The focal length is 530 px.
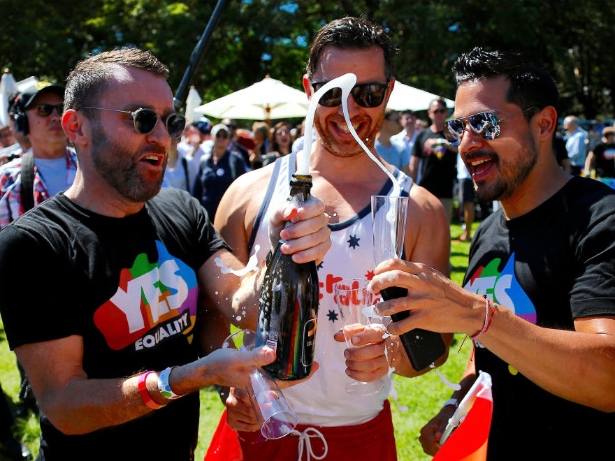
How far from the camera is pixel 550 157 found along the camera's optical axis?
85.5 inches

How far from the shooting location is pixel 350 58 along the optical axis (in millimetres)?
2335

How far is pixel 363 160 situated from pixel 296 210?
1141mm

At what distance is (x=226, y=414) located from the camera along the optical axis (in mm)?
1936

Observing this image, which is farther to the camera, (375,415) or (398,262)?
(375,415)

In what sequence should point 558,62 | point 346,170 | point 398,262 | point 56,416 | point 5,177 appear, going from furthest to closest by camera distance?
1. point 558,62
2. point 5,177
3. point 346,170
4. point 56,416
5. point 398,262

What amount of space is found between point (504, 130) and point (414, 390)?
3247 millimetres

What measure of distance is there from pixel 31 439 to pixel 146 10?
87.0ft

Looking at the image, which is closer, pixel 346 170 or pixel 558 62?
pixel 346 170

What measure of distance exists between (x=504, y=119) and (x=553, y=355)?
984 mm

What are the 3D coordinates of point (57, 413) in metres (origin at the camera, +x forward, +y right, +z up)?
(1.63, -0.76, -0.56)

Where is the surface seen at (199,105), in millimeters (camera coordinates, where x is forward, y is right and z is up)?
(11228, -2293, 2653)

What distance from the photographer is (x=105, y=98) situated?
1.88 metres

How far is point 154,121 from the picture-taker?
191cm

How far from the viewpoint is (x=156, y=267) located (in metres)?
1.96

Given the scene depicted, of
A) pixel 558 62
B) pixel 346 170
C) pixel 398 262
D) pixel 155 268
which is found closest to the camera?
pixel 398 262

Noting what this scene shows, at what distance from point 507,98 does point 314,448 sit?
1641 mm

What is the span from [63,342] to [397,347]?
1055mm

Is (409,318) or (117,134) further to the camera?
(117,134)

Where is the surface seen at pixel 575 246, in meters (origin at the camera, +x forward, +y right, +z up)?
(1.85, 0.95, -0.06)

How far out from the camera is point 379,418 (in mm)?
2266

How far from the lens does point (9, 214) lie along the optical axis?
3.40 meters

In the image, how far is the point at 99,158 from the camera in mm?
1904
